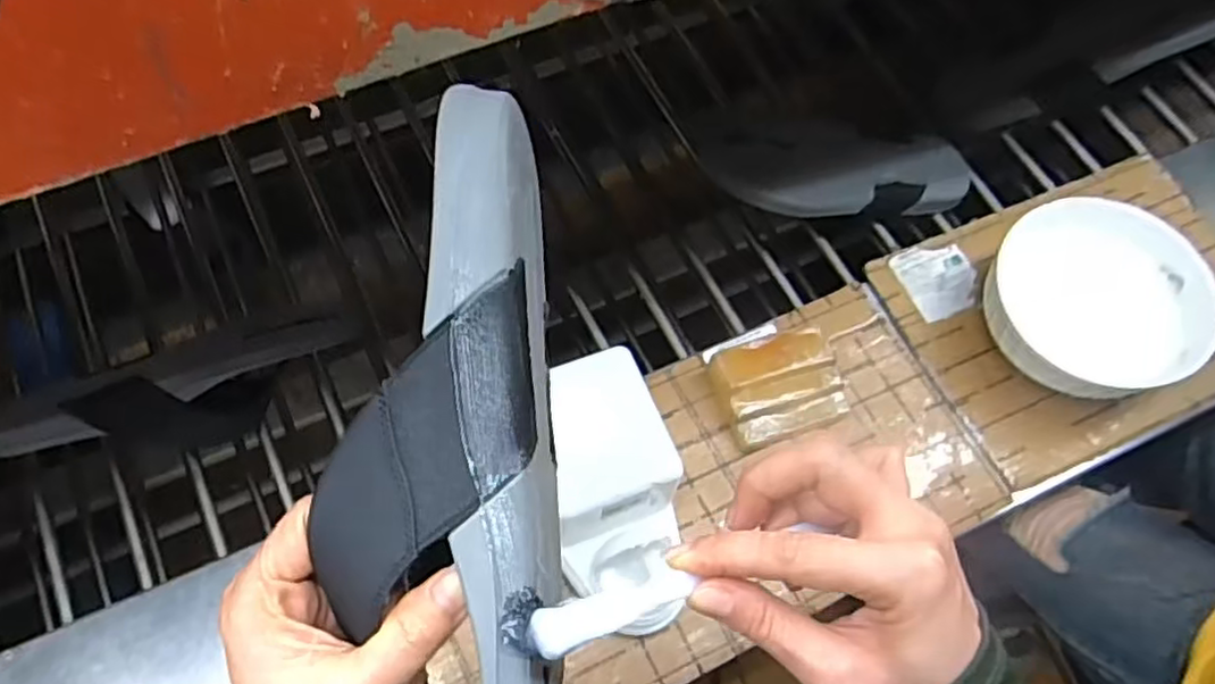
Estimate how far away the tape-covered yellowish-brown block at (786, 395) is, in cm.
63.8
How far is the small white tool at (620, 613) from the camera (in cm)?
24.9
